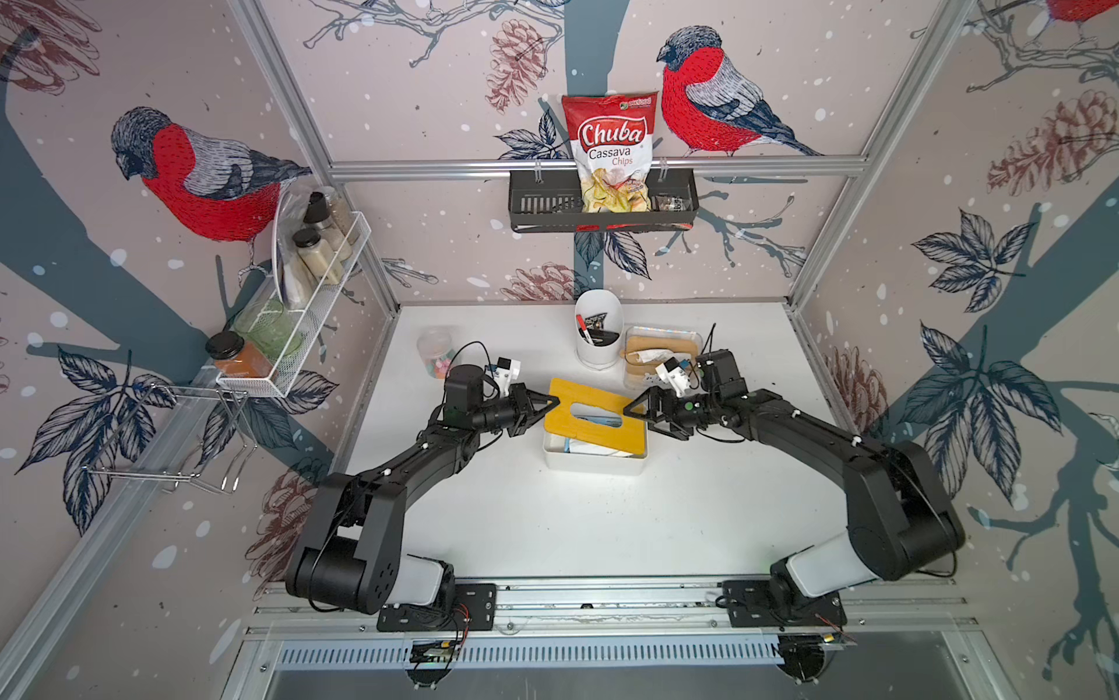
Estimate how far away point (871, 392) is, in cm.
97.6
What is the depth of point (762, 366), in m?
1.090
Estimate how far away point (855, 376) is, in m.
1.027
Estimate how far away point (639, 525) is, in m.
0.850
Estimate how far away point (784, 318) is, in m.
1.210
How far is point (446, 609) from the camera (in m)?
0.672
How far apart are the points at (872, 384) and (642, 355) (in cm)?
53.7
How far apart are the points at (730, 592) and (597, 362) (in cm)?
54.7
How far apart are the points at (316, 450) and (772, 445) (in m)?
0.913
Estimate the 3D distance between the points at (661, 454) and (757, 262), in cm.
63.7
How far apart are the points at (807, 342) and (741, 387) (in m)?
0.610
